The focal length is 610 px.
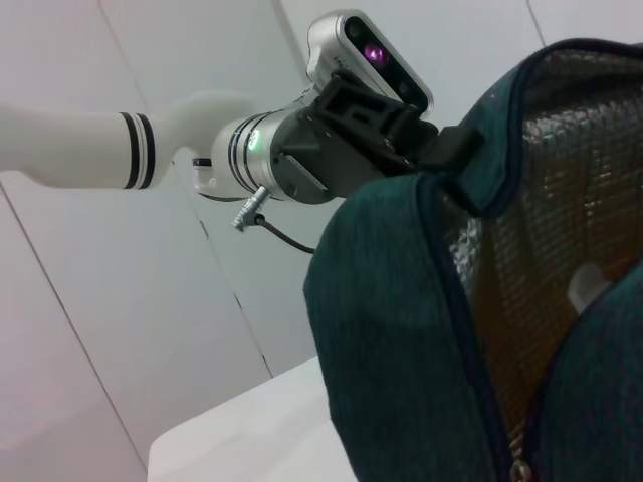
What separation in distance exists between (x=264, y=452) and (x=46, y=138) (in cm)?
32.2

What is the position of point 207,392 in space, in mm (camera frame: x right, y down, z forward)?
(-296, 362, 1495)

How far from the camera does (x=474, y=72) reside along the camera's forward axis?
2.527 ft

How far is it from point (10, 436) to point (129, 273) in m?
0.448

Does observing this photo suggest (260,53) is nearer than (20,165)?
No

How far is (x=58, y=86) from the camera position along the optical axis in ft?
4.445

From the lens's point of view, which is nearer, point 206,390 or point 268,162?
point 268,162

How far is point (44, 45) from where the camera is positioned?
134.1cm

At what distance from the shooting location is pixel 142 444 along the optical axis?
146.6 centimetres

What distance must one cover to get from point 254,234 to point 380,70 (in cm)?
111.6

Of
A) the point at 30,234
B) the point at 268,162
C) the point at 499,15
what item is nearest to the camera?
the point at 268,162

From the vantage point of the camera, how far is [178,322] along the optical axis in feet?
4.810

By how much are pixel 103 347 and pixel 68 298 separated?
139mm

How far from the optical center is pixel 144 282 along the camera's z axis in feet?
4.727

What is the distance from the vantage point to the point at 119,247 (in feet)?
4.666

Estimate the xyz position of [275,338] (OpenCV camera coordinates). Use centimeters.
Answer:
(-13.1, 23.7, 152.2)

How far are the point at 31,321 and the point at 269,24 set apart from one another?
862mm

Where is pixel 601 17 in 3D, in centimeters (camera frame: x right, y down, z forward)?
(25.1, -20.9, 56.6)

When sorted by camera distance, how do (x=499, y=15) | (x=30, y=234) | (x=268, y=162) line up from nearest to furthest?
(x=268, y=162)
(x=499, y=15)
(x=30, y=234)

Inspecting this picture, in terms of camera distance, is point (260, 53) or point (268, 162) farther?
point (260, 53)

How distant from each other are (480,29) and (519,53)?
6.7cm

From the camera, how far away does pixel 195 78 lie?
140.7 cm

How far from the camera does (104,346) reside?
1.430m
